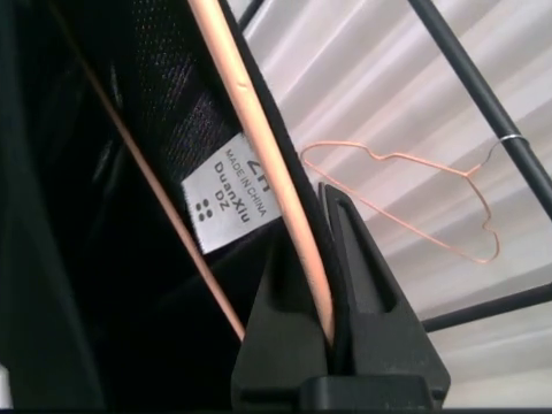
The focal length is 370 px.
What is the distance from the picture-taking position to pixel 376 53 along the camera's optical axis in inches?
50.74

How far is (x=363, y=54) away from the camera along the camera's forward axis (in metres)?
1.331

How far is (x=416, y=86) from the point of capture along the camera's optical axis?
3.949 feet

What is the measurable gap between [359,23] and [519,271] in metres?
0.973

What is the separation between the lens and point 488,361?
1.180 metres

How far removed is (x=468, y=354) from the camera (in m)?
1.230

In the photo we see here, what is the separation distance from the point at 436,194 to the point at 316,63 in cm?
70.9

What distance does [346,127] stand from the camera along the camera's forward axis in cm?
145.0

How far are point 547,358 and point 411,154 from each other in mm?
725

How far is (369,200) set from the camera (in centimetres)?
143.3

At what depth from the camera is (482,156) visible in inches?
42.56

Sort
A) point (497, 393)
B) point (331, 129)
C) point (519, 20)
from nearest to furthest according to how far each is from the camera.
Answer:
1. point (519, 20)
2. point (497, 393)
3. point (331, 129)

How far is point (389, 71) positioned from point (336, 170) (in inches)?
17.19

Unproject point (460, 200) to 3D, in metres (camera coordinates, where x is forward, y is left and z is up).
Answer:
(1.153, -0.582, 0.021)

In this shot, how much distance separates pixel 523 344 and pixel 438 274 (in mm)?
310

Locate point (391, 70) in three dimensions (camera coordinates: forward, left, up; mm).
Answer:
(1258, -397, 468)

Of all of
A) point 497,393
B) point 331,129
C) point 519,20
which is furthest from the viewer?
point 331,129

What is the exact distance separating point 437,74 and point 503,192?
0.413m

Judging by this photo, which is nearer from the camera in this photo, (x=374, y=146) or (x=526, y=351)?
(x=526, y=351)

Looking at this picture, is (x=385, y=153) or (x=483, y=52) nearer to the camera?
(x=483, y=52)

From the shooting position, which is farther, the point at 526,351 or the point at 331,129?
the point at 331,129

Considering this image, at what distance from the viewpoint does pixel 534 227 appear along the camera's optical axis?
99.4 centimetres

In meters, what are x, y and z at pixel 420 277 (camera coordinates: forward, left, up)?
(1.310, -0.514, -0.251)
